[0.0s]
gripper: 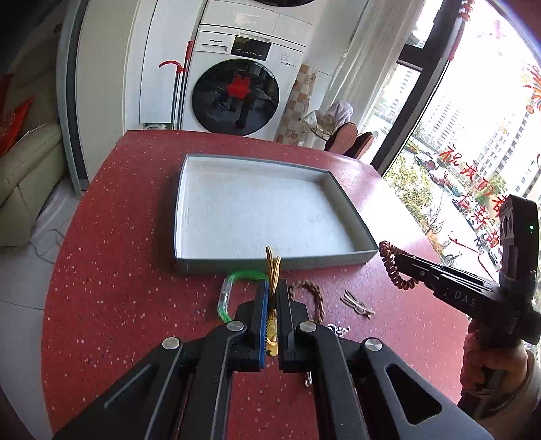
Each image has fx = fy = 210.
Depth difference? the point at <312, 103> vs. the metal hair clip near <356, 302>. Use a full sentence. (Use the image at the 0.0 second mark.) How much farther the point at <312, 103> is than the metal hair clip near <356, 302> from the camera: 928 mm.
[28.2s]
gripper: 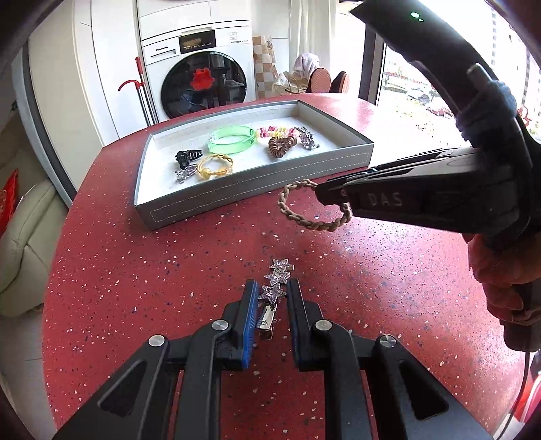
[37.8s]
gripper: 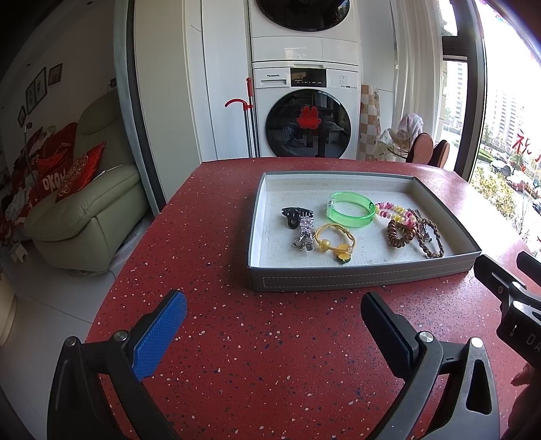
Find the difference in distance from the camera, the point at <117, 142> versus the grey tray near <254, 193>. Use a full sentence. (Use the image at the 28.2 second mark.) Along the depth axis, the point at <117, 142> lies beyond the grey tray near <254, 193> by 168 mm.
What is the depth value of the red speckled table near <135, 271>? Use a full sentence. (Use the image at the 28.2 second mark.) The depth of the red speckled table near <135, 271> is 163 mm.
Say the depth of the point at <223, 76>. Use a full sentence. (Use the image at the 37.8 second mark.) Relative to the camera, the point at <223, 76> sits at a depth of 883 mm.
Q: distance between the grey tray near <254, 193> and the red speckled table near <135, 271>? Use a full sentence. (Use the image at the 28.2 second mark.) As the crow flies, the grey tray near <254, 193> to the red speckled table near <135, 271> is 143 mm.
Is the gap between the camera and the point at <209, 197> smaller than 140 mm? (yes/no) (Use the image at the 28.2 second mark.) No.
